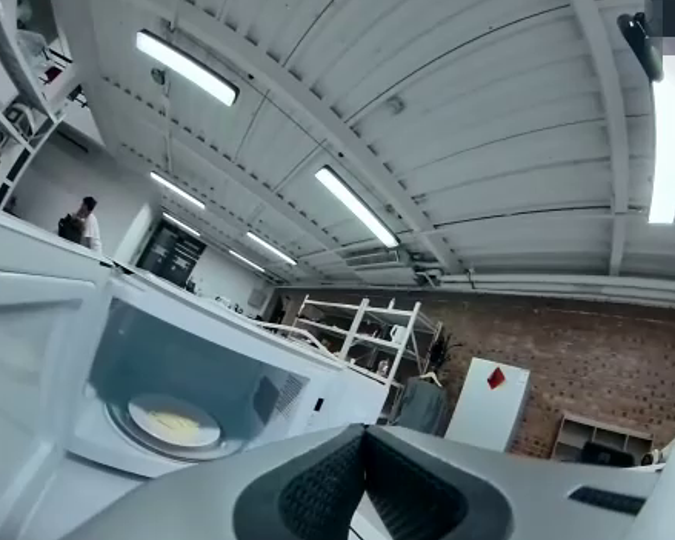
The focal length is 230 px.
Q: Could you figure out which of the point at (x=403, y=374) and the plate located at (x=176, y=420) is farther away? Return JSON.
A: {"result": "point at (x=403, y=374)"}
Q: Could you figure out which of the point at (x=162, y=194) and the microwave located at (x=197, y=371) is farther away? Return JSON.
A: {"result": "point at (x=162, y=194)"}
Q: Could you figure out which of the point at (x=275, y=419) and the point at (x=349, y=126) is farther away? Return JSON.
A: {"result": "point at (x=349, y=126)"}
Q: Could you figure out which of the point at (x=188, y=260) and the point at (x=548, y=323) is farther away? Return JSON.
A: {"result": "point at (x=188, y=260)"}
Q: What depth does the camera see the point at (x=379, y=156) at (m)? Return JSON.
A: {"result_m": 2.19}
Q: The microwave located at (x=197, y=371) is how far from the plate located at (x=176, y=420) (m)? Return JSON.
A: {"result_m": 0.15}
